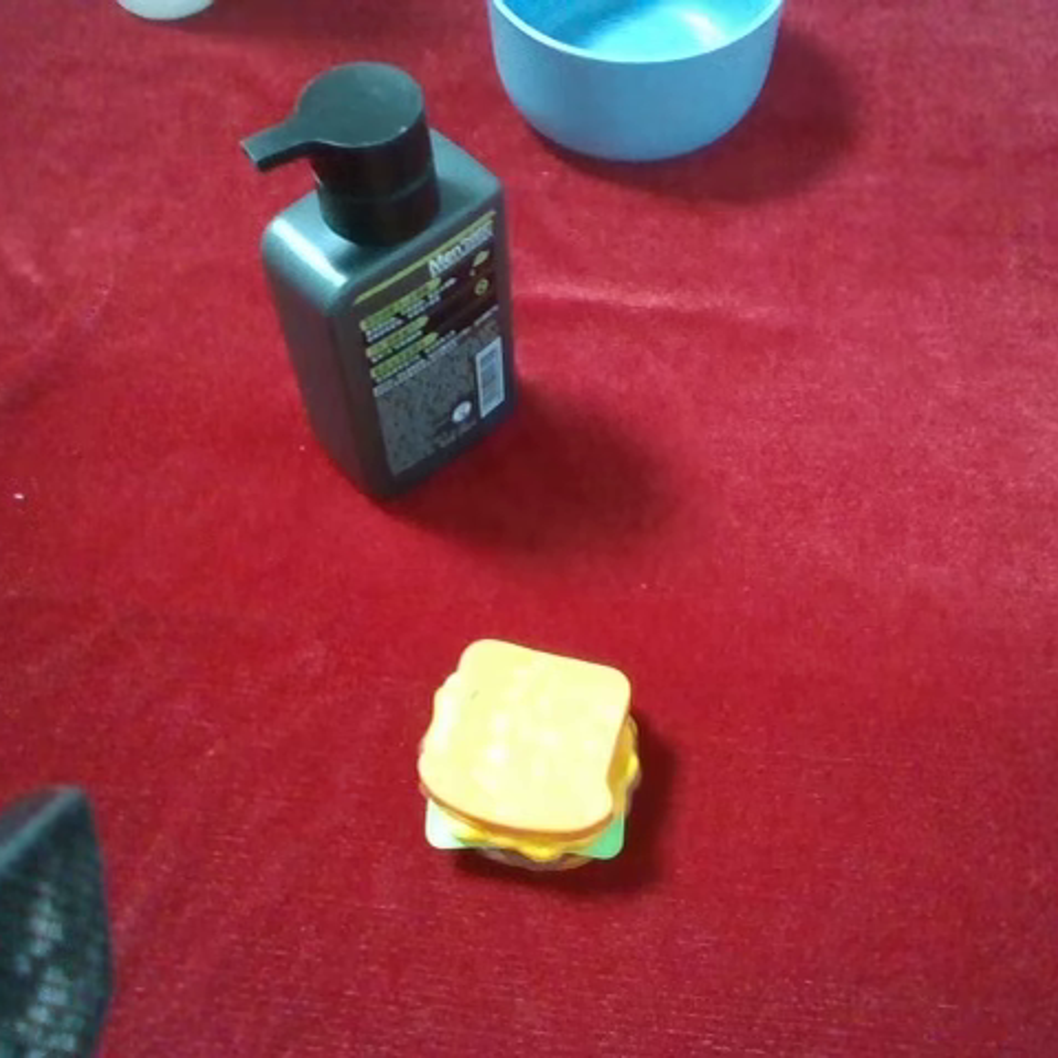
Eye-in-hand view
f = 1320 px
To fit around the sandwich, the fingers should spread 2.3in.
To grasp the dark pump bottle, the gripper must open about 2.6in.
